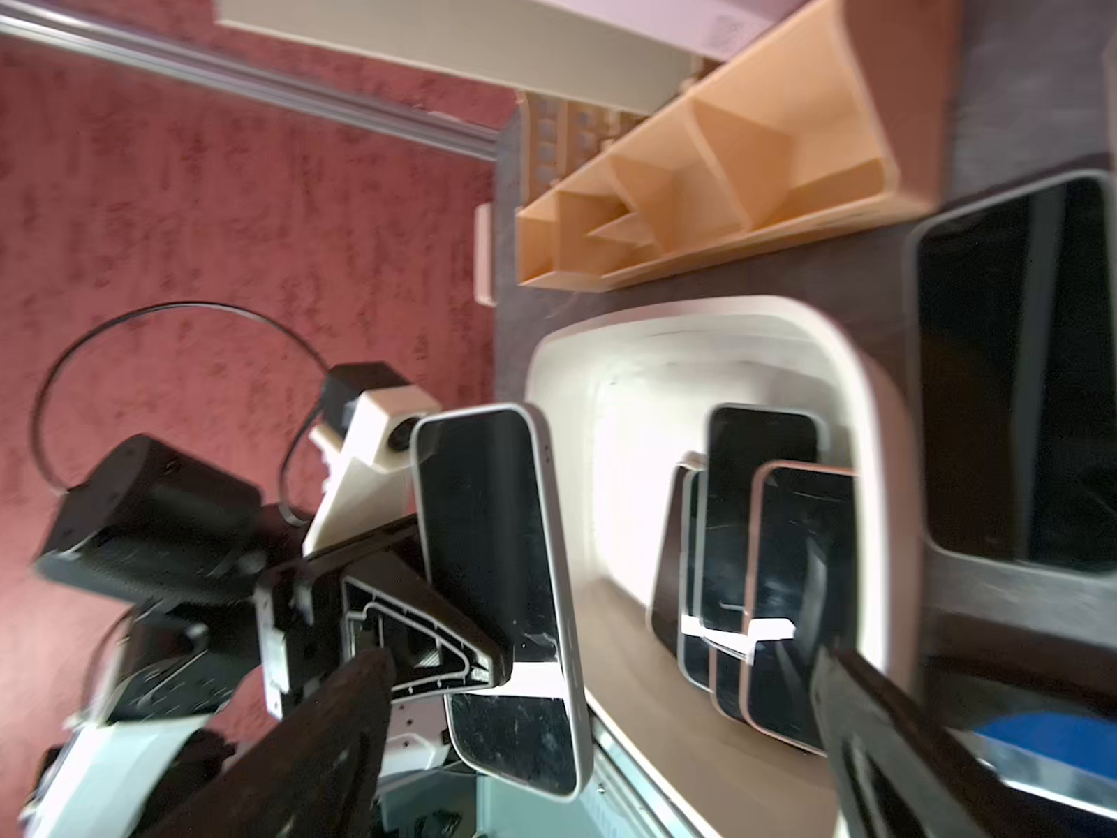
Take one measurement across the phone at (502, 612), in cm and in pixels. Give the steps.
Actual size ≈ 15.4 cm
Endpoints: (474, 408), (527, 787)
Size in the image = √((527 − 474)² + (787 − 408)²) = 383 px
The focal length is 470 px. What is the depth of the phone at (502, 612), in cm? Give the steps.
Distance = focal length × actual size / size in the image = 470 × 15.4 / 383 = 18.9 cm
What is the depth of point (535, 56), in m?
0.252
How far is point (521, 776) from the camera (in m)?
0.202
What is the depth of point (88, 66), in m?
0.594
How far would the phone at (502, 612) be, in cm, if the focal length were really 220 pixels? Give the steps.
Distance = focal length × actual size / size in the image = 220 × 15.4 / 383 = 8.8 cm
